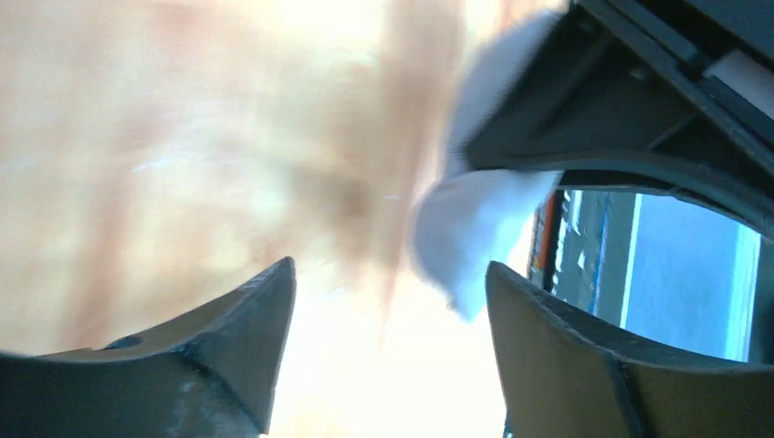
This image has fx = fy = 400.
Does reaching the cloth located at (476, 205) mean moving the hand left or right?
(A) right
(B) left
(A)
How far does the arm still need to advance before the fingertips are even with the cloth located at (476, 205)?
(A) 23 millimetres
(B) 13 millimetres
(A)
